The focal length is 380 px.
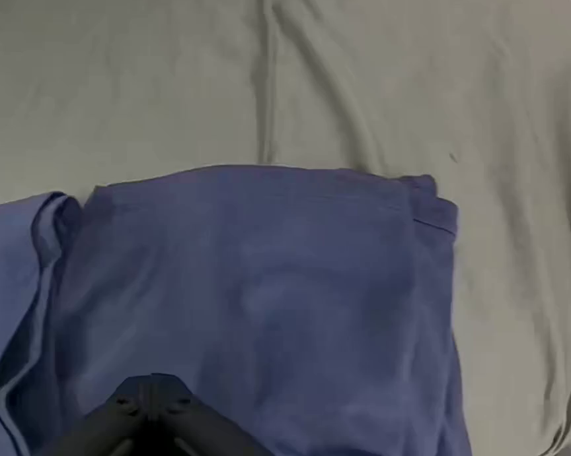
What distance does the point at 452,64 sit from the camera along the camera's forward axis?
0.281 meters

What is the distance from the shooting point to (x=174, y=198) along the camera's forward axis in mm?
190

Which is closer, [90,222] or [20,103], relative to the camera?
[90,222]

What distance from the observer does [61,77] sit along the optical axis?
268 millimetres

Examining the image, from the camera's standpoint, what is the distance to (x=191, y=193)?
191 mm

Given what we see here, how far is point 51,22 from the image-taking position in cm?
32.1

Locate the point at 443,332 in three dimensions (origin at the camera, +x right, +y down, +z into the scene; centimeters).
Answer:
(7.3, 4.4, 16.0)

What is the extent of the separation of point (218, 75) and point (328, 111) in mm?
86

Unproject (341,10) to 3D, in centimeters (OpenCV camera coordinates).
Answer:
(6.4, -19.3, 31.1)

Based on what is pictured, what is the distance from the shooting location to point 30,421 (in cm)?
13.4

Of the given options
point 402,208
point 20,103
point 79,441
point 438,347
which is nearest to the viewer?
point 79,441

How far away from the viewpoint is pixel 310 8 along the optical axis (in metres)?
0.310

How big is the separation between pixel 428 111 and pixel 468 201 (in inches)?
2.81

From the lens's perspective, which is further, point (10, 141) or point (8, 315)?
point (10, 141)

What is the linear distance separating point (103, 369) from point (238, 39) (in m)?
0.264

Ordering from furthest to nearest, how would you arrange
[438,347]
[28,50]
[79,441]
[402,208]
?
[28,50] → [402,208] → [438,347] → [79,441]

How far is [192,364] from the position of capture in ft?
0.512

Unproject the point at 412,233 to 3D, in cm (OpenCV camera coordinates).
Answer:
(5.9, 0.3, 17.2)

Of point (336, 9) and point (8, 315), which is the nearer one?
point (8, 315)

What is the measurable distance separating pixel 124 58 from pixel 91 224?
0.567 feet

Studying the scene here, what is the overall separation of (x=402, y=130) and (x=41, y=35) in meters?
0.366

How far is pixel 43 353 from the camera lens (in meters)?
0.152

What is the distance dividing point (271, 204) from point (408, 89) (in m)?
0.155
